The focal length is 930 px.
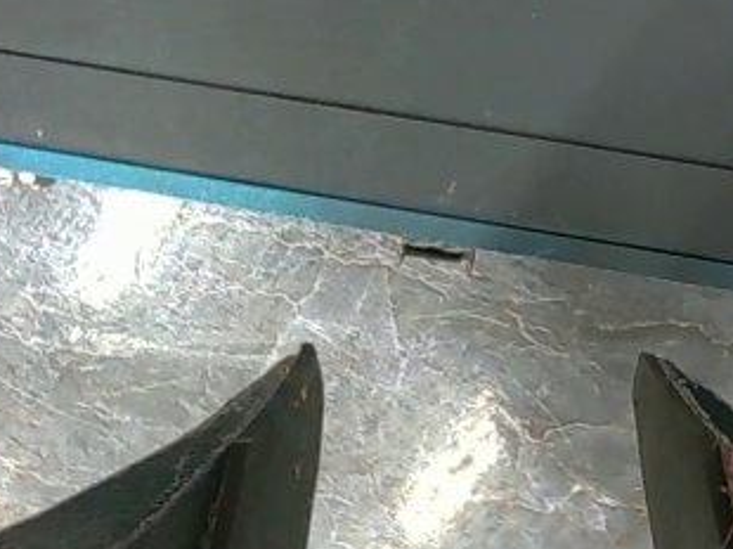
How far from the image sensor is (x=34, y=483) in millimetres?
239

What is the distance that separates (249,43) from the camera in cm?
15.8

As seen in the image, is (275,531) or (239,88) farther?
(239,88)

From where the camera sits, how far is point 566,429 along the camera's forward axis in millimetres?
208

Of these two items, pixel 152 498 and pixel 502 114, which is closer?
pixel 152 498

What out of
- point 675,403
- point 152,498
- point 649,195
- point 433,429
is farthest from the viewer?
point 433,429

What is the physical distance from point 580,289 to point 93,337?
0.373ft

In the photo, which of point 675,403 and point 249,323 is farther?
point 249,323

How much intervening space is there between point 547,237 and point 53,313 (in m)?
0.13

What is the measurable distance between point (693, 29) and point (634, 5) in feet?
0.03

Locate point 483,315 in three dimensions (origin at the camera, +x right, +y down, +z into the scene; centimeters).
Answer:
(2.6, 0.9, 20.6)

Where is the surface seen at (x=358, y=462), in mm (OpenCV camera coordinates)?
(-1, 44, 220)

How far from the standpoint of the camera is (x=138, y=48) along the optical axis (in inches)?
6.38

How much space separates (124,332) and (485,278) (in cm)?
8.6

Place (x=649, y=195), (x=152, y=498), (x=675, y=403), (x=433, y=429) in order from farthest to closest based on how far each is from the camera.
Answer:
1. (x=433, y=429)
2. (x=649, y=195)
3. (x=675, y=403)
4. (x=152, y=498)

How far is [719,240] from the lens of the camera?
0.491 feet

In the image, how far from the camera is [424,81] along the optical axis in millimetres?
154

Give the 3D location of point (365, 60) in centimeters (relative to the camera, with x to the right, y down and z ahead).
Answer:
(0.0, -3.6, 15.5)

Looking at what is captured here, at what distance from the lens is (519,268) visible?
0.20 meters

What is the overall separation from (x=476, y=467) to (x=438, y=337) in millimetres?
33

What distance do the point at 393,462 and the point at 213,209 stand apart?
0.07 metres

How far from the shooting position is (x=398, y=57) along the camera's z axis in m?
0.15

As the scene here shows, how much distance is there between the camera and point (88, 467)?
235 millimetres
